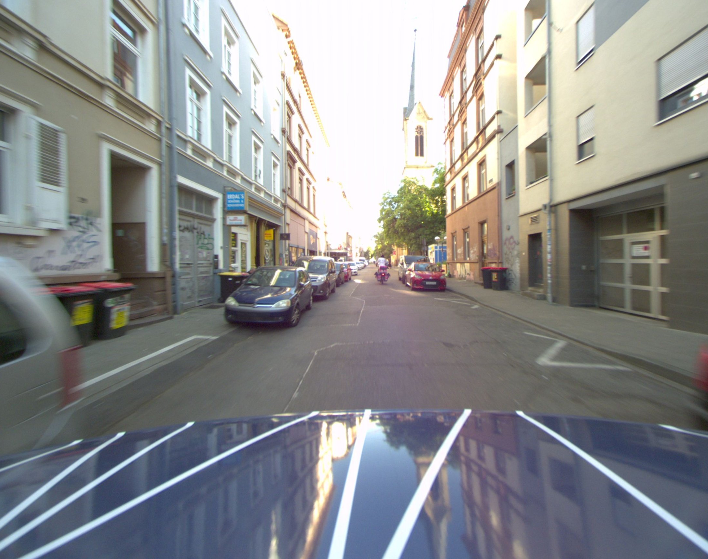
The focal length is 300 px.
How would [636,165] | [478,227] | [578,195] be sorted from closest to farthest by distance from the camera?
[636,165] < [578,195] < [478,227]

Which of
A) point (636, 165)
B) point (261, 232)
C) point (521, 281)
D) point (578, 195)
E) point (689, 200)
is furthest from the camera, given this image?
point (261, 232)

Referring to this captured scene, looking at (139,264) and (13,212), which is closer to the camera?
(13,212)

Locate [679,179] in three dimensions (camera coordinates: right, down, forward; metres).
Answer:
(6.56, -2.02, 5.50)

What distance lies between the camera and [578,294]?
897 centimetres

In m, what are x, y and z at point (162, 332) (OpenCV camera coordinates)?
(-4.32, 1.19, 7.01)

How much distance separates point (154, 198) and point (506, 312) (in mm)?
10518

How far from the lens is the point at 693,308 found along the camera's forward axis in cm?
543

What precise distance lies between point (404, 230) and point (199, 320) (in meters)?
31.8

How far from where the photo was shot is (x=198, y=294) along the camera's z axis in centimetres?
999

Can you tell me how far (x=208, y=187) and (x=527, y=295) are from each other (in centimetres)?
1233

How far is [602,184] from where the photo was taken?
296 inches

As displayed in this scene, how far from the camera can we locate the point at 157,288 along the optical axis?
25.7 feet

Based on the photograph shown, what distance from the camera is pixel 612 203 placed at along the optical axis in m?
7.27

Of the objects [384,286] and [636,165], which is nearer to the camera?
[636,165]

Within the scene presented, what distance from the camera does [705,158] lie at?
504cm

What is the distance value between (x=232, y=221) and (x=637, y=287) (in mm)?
13698

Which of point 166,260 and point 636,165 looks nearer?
point 636,165

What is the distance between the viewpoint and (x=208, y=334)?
6913mm

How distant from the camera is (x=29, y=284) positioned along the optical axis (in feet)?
17.2

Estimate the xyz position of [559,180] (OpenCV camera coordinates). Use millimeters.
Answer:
(6779, -3260, 9179)

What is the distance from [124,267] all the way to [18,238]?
2.93 meters

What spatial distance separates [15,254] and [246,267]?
8.79 m
